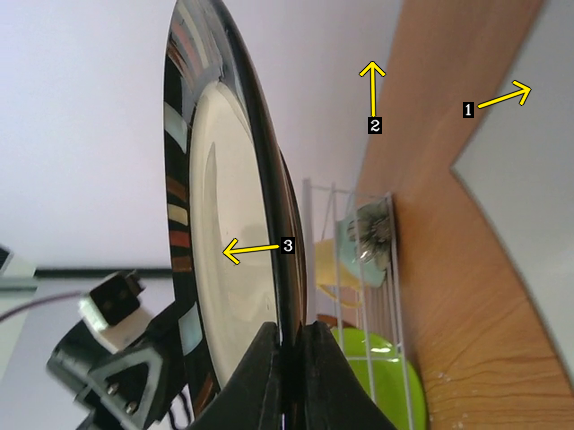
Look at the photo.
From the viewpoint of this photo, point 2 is 0.49 meters away.
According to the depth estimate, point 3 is 0.17 meters from the camera.
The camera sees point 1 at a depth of 0.17 meters.
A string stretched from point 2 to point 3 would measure 0.42 meters.
